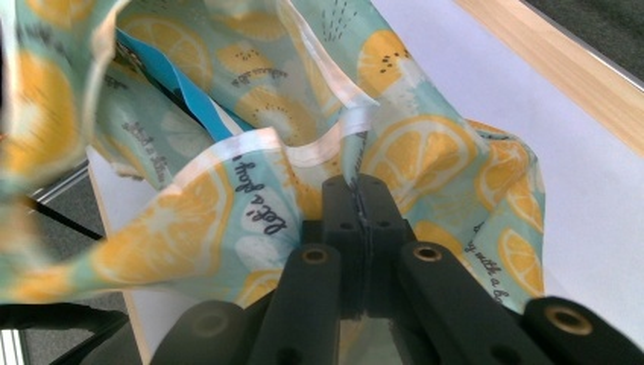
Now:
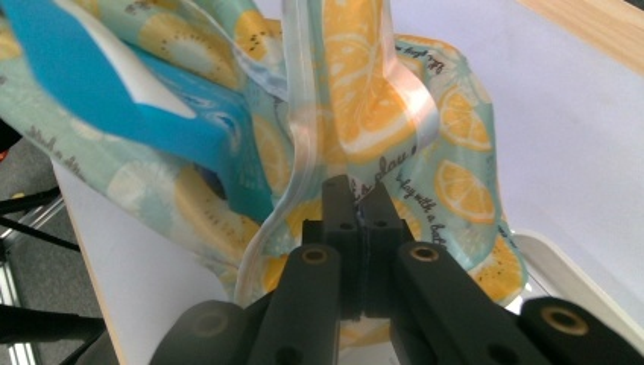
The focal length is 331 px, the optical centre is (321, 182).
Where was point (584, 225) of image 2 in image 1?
[581, 286]
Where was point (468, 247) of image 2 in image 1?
hidden
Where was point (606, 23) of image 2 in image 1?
[616, 104]
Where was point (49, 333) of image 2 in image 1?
[61, 322]
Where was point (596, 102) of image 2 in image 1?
[601, 176]
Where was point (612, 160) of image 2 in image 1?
[611, 230]
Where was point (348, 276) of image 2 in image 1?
on the gripper
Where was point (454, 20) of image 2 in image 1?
[482, 82]
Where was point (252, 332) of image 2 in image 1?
on the gripper
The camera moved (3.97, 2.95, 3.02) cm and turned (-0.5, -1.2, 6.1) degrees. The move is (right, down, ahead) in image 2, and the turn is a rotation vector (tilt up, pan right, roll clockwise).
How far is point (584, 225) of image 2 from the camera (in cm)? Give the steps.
In image 1: (581, 286)
Lens distortion: small
Without the rotation = (581, 286) rotated by (0.5, 1.2, -6.1) degrees = (601, 256)
Parallax in y = 256 - 225 = 31 px
Pixels from centre = 256 - 182 = 74 px
Depth = (focal length · move down - pixels from centre · move ahead) / parallax = (331 · 2.95 - 74 · 3.02) / 31 = (976.45 - 223.48) / 31 = 752.97 / 31 = 24.3 cm
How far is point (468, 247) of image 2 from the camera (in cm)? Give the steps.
In image 1: hidden, so can't triangulate
Depth ≈ 12.5 cm
